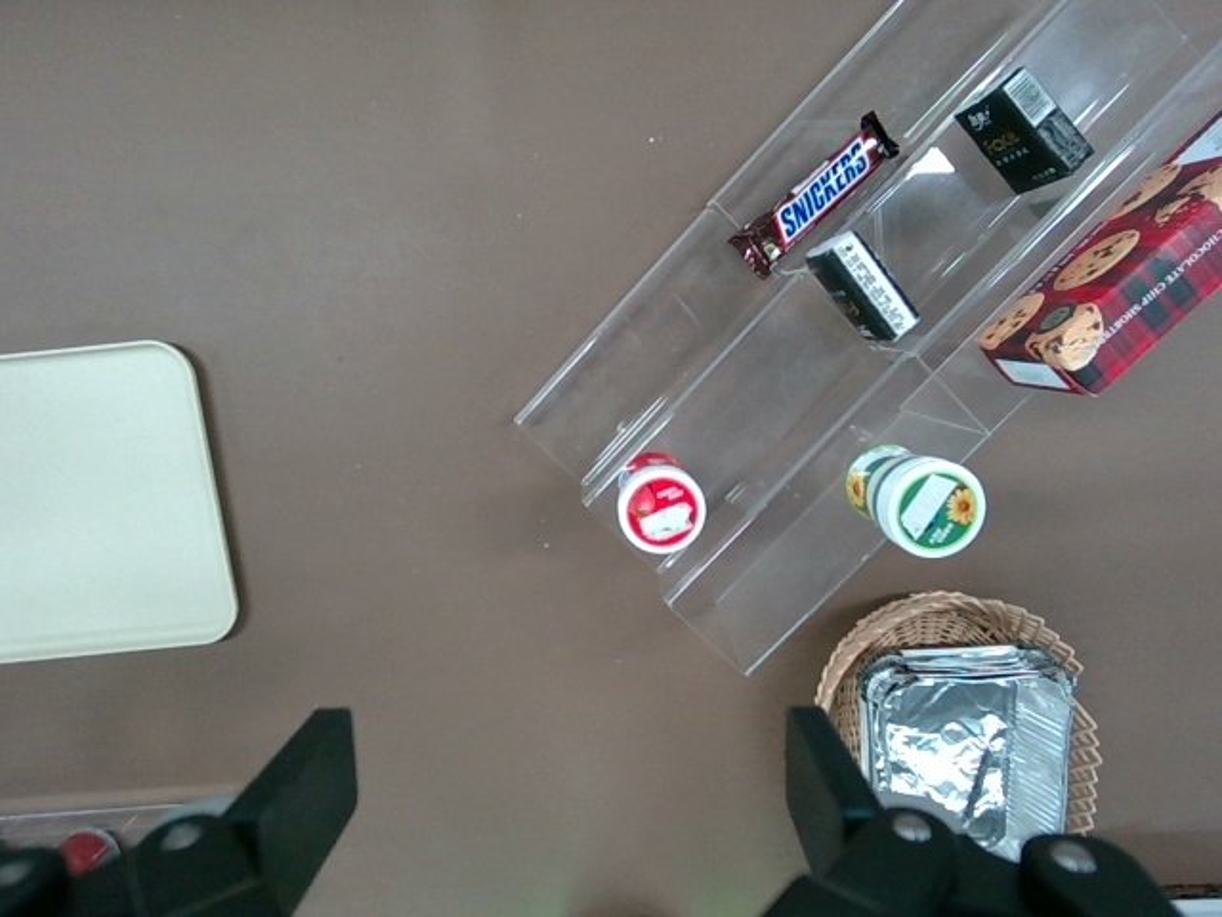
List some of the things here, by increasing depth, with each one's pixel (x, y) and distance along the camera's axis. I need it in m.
- white green round container: [932, 507], 0.391 m
- small black box: [850, 272], 0.437 m
- white red round container: [661, 509], 0.441 m
- wrapped chocolate bar: [768, 237], 0.505 m
- wrapped chocolate bar: [982, 736], 0.616 m
- clear plastic tray: [762, 392], 0.621 m
- woven wicker basket: [928, 619], 0.642 m

